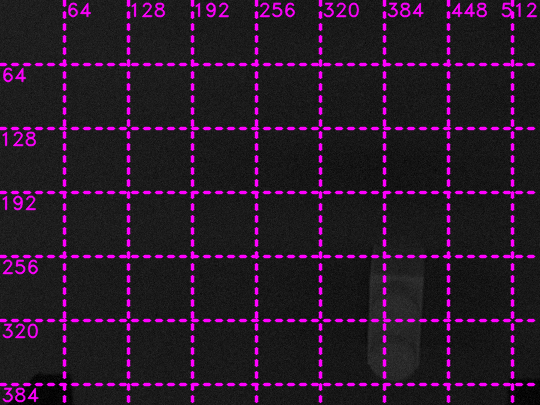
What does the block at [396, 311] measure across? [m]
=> 0.030
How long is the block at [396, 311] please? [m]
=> 0.078
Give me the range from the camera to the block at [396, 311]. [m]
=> 0.407
